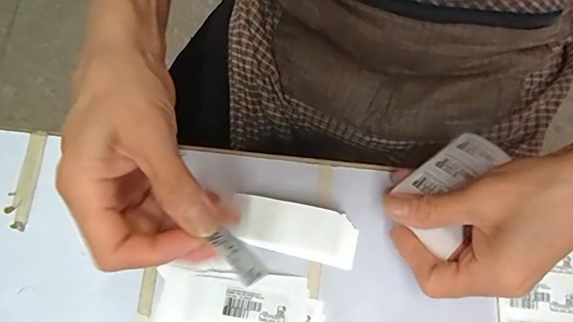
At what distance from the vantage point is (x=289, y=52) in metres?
0.41

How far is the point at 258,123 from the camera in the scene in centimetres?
41.8

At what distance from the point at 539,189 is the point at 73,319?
30.5 centimetres

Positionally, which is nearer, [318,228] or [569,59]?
[318,228]

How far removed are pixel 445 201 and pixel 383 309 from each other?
102mm

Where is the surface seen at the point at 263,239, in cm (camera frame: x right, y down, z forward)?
(-1.6, 5.4, 29.2)

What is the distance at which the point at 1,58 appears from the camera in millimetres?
1181

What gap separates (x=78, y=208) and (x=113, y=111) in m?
0.05

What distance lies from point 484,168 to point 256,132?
214mm

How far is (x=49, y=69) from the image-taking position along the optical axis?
1167 mm

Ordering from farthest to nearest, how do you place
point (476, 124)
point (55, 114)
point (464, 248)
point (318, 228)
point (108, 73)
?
point (55, 114), point (476, 124), point (318, 228), point (464, 248), point (108, 73)

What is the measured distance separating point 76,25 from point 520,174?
1305 millimetres

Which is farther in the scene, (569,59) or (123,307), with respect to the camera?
(569,59)

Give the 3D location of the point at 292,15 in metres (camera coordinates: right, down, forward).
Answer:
(0.006, -0.141, 0.409)

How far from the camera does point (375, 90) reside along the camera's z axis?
0.41 meters

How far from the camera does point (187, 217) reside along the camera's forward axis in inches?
8.28

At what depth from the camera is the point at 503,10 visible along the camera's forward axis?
33.9 cm

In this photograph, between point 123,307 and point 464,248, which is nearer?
point 464,248

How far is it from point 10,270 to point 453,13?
388 millimetres

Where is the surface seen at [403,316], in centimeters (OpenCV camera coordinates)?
(8.2, 10.9, 29.5)

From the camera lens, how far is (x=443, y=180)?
10.93 inches

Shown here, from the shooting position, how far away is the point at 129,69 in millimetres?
207

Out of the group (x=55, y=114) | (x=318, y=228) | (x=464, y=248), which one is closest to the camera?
(x=464, y=248)
